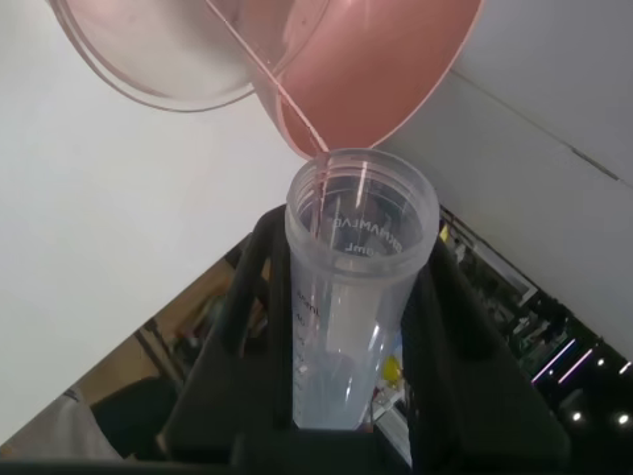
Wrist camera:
In the depth comparison of the tube at pixel (348, 304) and the pink bowl at pixel (401, 53), the closer one is the tube.
The surface at (46, 116) appears at a camera distance of 0.20 m.
In the real scene, the pink bowl at pixel (401, 53) and the surface at (429, 45) are separated by 0.02 m, point to point.
Of the surface at (443, 60) and the surface at (29, 385), the one nearer the lens is the surface at (443, 60).
